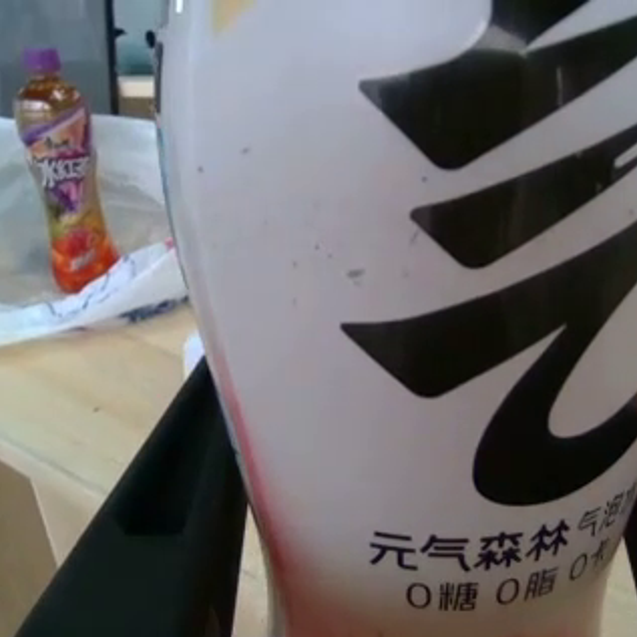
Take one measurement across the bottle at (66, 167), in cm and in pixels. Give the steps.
Physical span ≈ 5.5 cm
Edge pixels: (35, 175), (95, 160)
Span in the image = √((95 − 35)² + (175 − 160)²) = 62 px
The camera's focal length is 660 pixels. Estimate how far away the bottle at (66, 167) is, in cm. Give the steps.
Distance from the camera = focal length × physical span ÷ span in the image = 660 × 5.5 ÷ 62 = 58.5 cm
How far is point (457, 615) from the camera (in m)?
0.084
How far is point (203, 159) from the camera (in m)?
0.063
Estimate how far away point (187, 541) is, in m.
0.080
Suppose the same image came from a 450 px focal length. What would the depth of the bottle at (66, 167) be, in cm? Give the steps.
Distance from the camera = focal length × physical span ÷ span in the image = 450 × 5.5 ÷ 62 = 39.9 cm
